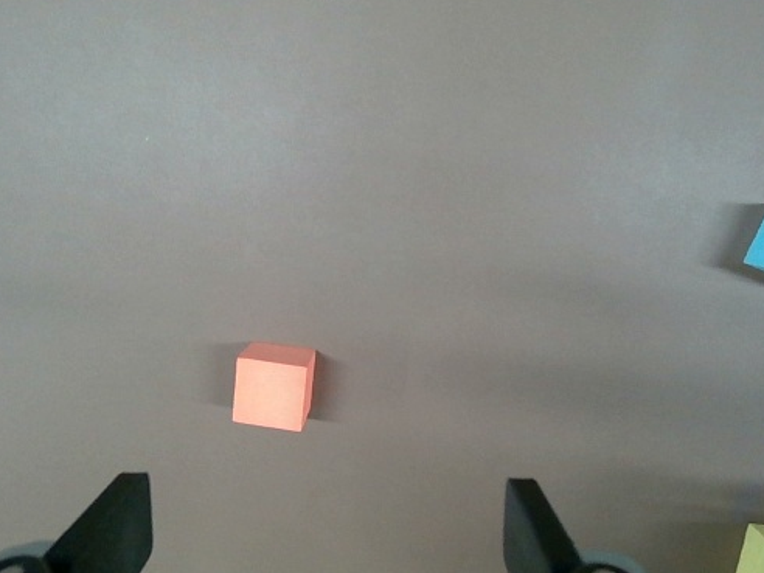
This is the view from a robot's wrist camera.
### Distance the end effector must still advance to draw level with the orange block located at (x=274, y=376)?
Around 35.6 cm to go.

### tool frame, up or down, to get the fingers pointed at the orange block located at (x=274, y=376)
For pointing at the orange block located at (x=274, y=376), the required vertical shift in the gripper's own frame is down.

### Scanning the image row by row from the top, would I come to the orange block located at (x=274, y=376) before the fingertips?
Yes.

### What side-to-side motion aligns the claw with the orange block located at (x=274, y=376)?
7.1 cm to the left to line up with the orange block located at (x=274, y=376).

